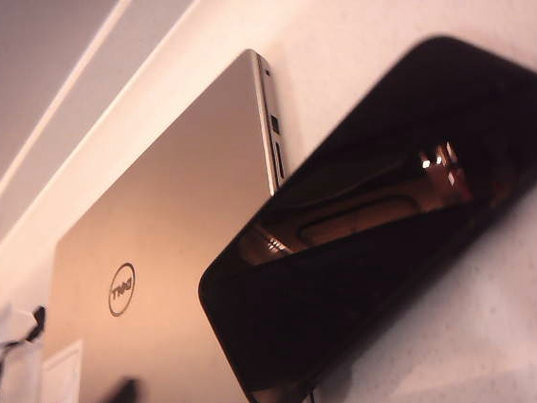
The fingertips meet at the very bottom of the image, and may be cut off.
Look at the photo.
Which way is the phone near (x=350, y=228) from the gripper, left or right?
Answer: Right
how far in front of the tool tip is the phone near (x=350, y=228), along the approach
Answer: 4 in
